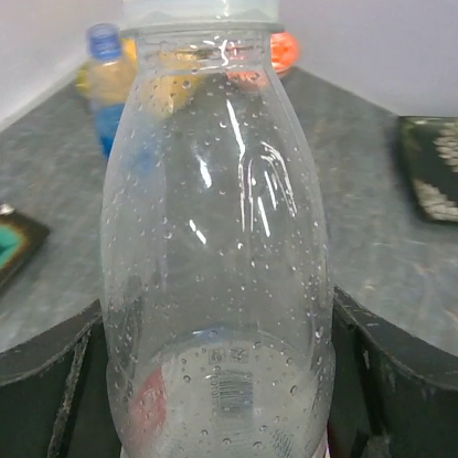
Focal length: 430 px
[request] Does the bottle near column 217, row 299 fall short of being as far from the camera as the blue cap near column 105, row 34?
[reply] yes
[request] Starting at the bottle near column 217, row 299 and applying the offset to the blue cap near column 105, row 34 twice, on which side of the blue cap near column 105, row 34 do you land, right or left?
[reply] left
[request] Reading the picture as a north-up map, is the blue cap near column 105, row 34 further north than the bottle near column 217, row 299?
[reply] yes
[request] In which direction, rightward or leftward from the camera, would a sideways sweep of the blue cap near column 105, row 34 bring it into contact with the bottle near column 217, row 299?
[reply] rightward
